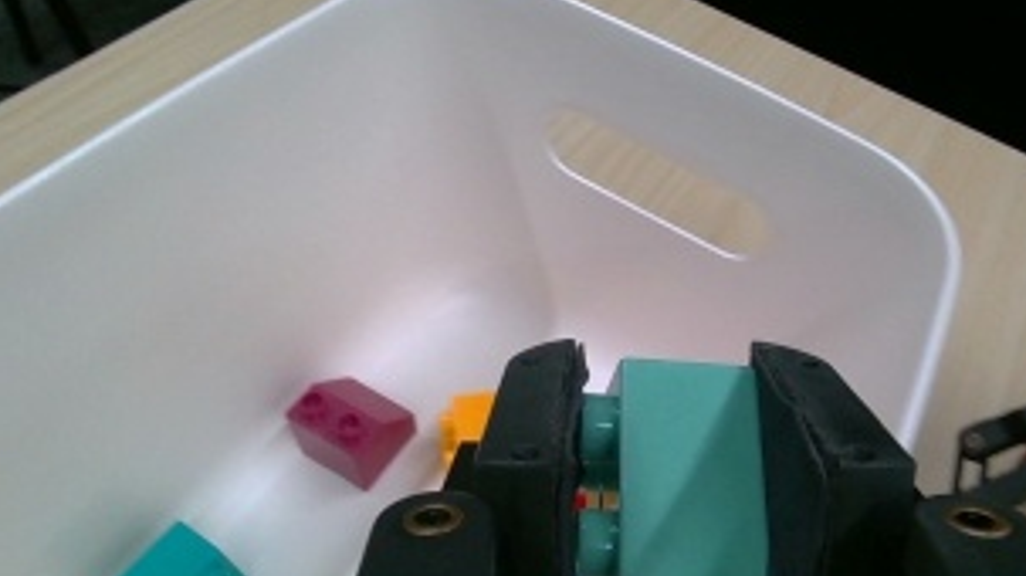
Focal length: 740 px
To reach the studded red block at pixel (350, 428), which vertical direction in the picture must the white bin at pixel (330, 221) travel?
Down.
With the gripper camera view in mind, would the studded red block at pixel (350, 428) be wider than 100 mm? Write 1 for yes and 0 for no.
0
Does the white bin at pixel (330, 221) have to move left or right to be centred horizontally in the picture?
Right.
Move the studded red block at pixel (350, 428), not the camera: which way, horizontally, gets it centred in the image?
Right.
